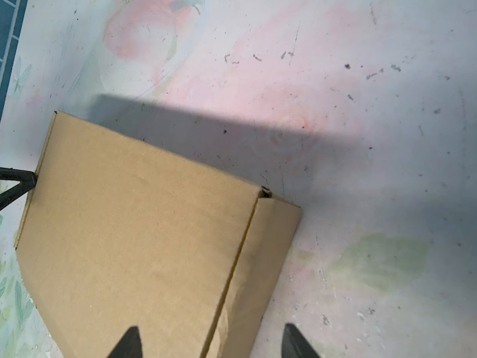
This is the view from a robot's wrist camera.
The cardboard at 153,241 lies to the gripper's left.
